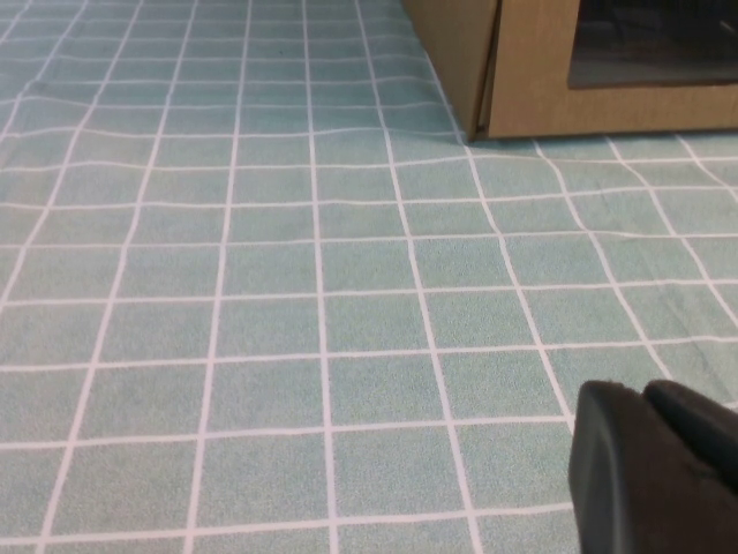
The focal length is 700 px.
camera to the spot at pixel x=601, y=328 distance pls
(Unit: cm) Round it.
32 centimeters.
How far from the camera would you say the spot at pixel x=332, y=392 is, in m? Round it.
0.29 meters.
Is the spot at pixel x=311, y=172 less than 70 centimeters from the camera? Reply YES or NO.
YES.
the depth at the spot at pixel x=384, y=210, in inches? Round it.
15 inches.
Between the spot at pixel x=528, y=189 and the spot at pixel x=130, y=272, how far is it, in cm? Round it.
23 centimeters.
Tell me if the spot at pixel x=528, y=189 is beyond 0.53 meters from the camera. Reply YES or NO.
NO.
